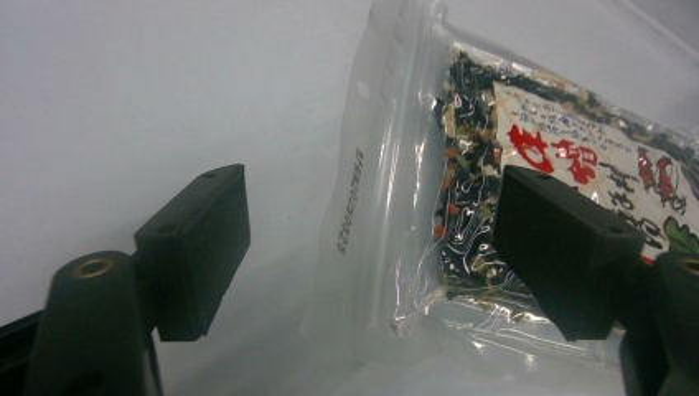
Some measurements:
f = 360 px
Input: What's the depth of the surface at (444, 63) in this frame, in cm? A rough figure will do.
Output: 21 centimetres.
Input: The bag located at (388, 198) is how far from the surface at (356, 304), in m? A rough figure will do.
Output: 0.05 metres.
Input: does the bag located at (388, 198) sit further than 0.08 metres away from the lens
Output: Yep.
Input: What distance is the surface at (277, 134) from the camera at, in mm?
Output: 151 millimetres.
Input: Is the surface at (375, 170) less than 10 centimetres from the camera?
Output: Nope.
